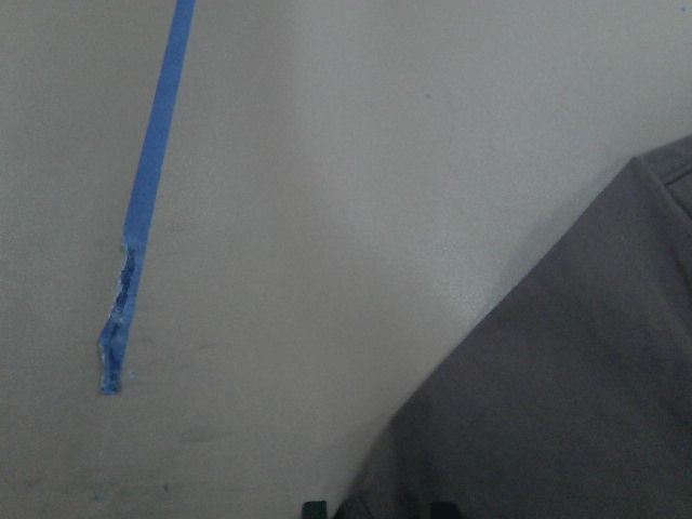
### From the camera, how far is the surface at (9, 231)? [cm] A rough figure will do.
19

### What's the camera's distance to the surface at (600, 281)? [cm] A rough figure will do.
20

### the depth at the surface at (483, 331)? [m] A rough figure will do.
0.19

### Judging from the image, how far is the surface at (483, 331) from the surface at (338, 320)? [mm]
55

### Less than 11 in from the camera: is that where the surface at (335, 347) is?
yes

